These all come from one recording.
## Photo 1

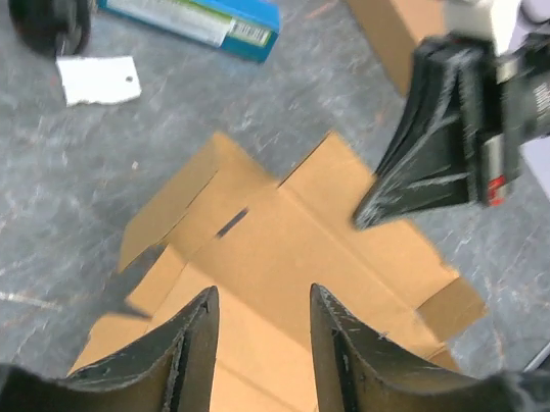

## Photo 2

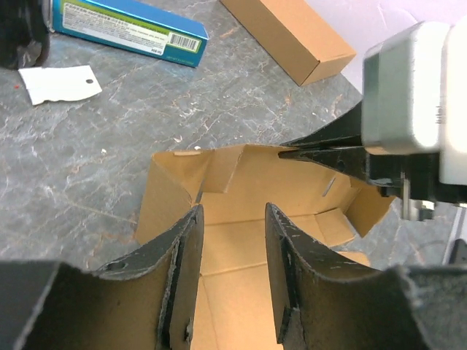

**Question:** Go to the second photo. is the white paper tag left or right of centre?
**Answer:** left

